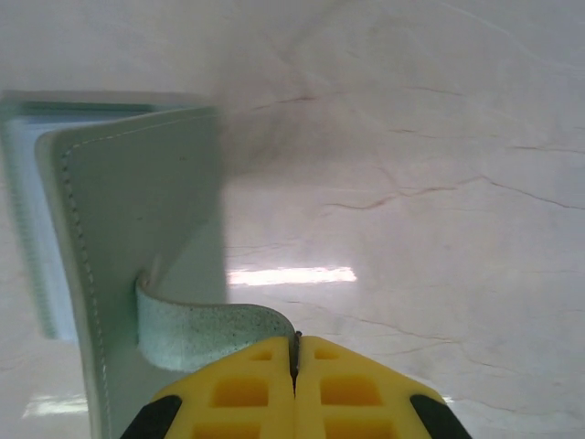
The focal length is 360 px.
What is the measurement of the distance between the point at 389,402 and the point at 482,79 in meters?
0.133

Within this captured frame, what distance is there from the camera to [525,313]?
180mm

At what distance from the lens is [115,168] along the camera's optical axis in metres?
0.088

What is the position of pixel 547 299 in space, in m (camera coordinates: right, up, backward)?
(0.129, -0.039, -0.178)

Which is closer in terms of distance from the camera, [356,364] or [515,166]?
[356,364]

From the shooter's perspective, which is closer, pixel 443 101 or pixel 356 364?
pixel 356 364

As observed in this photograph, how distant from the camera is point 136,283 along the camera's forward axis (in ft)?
0.317

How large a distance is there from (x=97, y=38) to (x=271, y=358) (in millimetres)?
128

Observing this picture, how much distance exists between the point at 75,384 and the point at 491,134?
22.9 cm

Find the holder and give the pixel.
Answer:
[137, 229]

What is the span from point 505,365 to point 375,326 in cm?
7.8

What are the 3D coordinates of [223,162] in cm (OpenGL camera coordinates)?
(-2.7, 2.4, -14.7)

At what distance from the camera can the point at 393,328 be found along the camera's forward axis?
0.179 meters

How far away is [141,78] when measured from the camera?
0.444ft

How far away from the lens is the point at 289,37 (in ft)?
0.437

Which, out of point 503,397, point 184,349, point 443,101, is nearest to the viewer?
point 184,349

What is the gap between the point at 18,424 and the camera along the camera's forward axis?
0.187 meters

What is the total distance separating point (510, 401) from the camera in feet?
0.653
